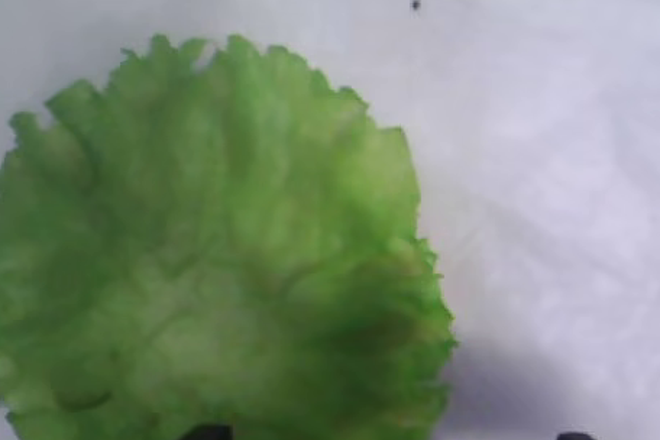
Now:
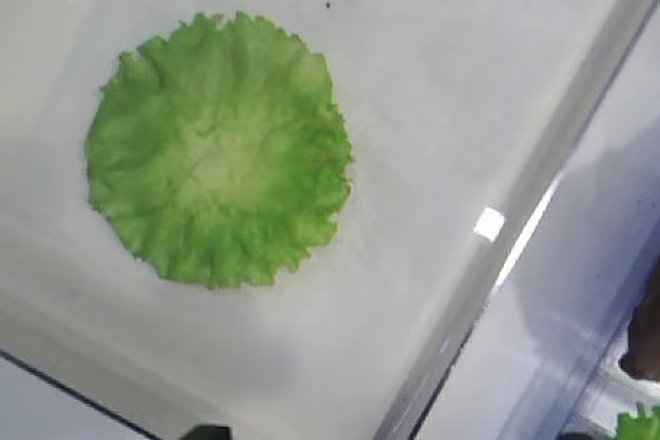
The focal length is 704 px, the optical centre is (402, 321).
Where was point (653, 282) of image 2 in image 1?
out of view
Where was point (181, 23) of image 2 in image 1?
[128, 55]
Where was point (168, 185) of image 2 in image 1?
[113, 362]
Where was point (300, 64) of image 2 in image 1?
[357, 146]
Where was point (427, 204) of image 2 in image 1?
[591, 402]
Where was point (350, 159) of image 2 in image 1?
[448, 316]
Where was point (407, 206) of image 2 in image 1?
[551, 402]
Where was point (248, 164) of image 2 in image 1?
[255, 332]
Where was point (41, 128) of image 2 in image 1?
out of view
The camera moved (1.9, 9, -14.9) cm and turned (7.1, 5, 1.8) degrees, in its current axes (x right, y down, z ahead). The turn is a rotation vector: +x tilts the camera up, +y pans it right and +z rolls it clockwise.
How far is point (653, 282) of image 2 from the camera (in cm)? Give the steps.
Match in image 1: out of view, so can't triangulate
Depth by eye: about 25.8 cm
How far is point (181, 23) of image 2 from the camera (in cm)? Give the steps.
Match in image 1: (128, 55)
Lens distortion: small
Corrected for the turn = (128, 55) rotated by (-7.1, -5, -1.8) degrees = (60, 152)
Shift in y = 152 - 23 = 129 px
Pixels from centre = 152 - 321 = -169 px
Depth = (focal length * move down - pixels from centre * move ahead) / shift = (704 * 9 - (-169) * (-14.9)) / 129 = (6336 - 2518.1) / 129 = 3817.9 / 129 = 29.6 cm
